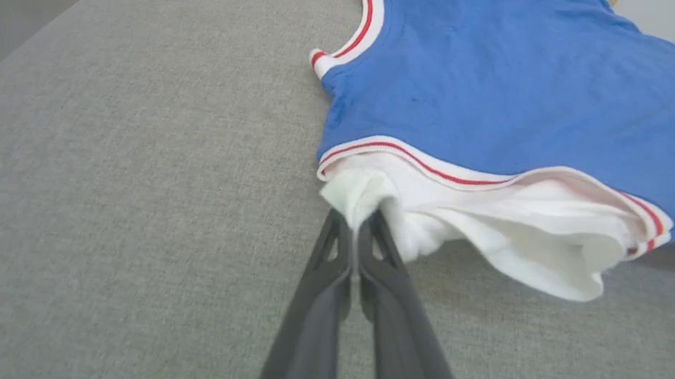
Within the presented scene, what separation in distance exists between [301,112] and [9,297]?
0.176m

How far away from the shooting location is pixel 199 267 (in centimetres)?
16.7

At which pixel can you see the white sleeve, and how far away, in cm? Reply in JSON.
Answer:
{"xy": [531, 245], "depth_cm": 13.2}

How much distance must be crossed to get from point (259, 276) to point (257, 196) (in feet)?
0.146

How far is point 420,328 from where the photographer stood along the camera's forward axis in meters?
0.067

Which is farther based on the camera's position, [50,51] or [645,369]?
[50,51]

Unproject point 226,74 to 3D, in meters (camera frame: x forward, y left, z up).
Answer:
(0.247, 0.078, 0.081)

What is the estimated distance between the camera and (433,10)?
0.977 feet

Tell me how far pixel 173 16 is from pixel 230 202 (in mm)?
205

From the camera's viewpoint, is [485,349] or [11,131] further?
[11,131]

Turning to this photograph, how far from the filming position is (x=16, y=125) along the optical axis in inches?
8.29

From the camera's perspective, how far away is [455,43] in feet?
0.902

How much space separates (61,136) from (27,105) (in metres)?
0.046

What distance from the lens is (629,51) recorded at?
300 mm

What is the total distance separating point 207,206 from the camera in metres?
0.184

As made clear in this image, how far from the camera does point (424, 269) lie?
6.95 inches

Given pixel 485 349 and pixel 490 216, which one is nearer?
pixel 490 216

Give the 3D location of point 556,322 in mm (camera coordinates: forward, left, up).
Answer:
(167, -106, -65)
